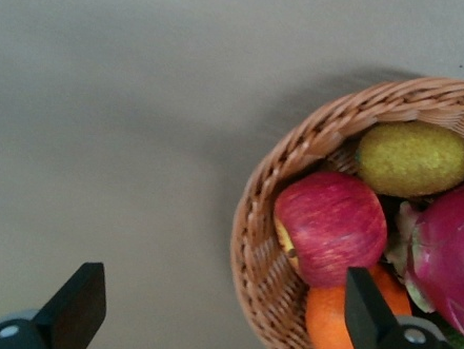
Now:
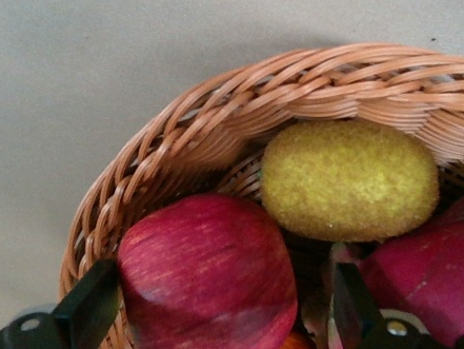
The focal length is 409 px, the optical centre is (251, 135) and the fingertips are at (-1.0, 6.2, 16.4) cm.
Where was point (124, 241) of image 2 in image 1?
[284, 199]
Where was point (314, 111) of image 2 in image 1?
[391, 117]
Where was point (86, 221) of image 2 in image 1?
[254, 190]
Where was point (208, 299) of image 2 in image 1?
[341, 226]
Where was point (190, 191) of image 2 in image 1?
[307, 171]
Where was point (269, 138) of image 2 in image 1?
[361, 135]
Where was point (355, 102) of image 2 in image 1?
[416, 111]
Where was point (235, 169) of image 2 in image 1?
[330, 157]
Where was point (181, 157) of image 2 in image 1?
[314, 149]
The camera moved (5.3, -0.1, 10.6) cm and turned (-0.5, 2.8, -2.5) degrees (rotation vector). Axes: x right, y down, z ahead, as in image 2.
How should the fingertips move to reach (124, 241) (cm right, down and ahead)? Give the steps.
Same point in image 1: (284, 199)
Lens distortion: small
Without the rotation = (284, 199) rotated by (0.5, -2.8, 2.5) degrees = (261, 196)
Shift in x = 261 − 124 = 137 px
Pixels from centre = 261 − 251 = 10 px
Depth = (focal length × move right − pixels from centre × move ahead) ÷ shift = (409 × 5.3 − 10 × 10.6) ÷ 137 = (2167.7 − 106) ÷ 137 = 2061.7 ÷ 137 = 15.0 cm
Right of the camera = (x − centre x) × depth ÷ focal length = (124 − 251) × 15.0 ÷ 409 = -4.7 cm
Down from the camera = (y − centre y) × depth ÷ focal length = (241 − 135) × 15.0 ÷ 409 = 3.9 cm
Offset = (right, down, depth) − fingertips = (-4.7, 3.9, 15.0) − (-1.0, 6.2, 16.4) = (-3.7, -2.3, -1.4) cm
Between the fingers? no
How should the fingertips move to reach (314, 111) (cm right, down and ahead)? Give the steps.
Same point in image 1: (391, 117)
Lens distortion: small
Without the rotation = (391, 117) rotated by (0.5, -2.8, 2.5) degrees = (370, 119)
Shift in x = 370 − 314 = 56 px
Pixels from centre = 370 − 251 = 119 px
Depth = (focal length × move right − pixels from centre × move ahead) ÷ shift = (409 × 5.3 − 119 × 10.6) ÷ 56 = (2167.7 − 1261.4) ÷ 56 = 906.3 ÷ 56 = 16.2 cm
Right of the camera = (x − centre x) × depth ÷ focal length = (314 − 251) × 16.2 ÷ 409 = 2.5 cm
Down from the camera = (y − centre y) × depth ÷ focal length = (111 − 135) × 16.2 ÷ 409 = -1.0 cm
Offset = (right, down, depth) − fingertips = (2.5, -1.0, 16.2) − (-1.0, 6.2, 16.4) = (3.5, -7.2, -0.2) cm
Between the fingers? no
